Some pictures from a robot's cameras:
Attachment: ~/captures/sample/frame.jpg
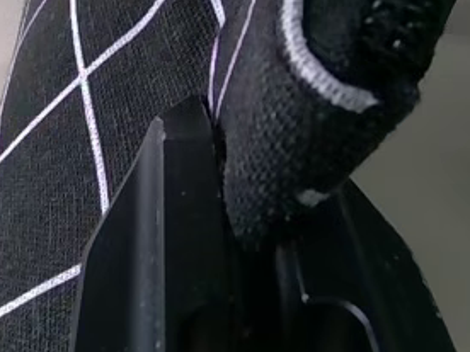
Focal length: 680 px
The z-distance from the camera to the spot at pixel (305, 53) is 2.5 inches.
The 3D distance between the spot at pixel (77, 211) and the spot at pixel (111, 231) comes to 2.1 inches.
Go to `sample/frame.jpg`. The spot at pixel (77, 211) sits 4.7 inches from the camera.
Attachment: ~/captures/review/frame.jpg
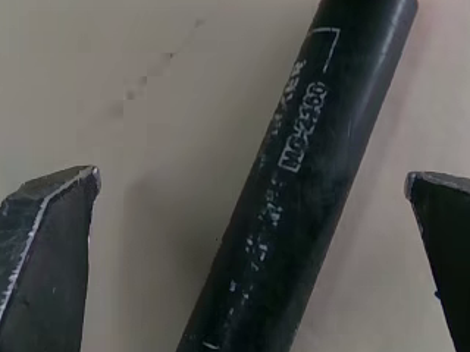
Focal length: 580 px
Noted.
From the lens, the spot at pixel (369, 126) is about 4.2 inches away.
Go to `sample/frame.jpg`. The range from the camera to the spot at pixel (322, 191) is 2.6 inches.
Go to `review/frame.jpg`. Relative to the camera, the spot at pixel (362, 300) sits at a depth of 4.3 inches.
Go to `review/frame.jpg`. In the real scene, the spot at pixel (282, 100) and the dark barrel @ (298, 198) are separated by 0.8 inches, point to point.
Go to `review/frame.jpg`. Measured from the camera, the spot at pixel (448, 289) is 3.6 inches away.
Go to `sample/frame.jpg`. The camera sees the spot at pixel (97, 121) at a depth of 5.0 inches.
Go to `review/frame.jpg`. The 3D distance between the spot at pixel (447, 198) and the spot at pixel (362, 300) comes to 1.1 inches.
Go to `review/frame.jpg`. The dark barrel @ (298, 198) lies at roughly 3.9 inches from the camera.
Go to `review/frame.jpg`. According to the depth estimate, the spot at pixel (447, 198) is 3.6 inches from the camera.
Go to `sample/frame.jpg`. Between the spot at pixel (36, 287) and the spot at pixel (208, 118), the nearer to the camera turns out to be the spot at pixel (208, 118).
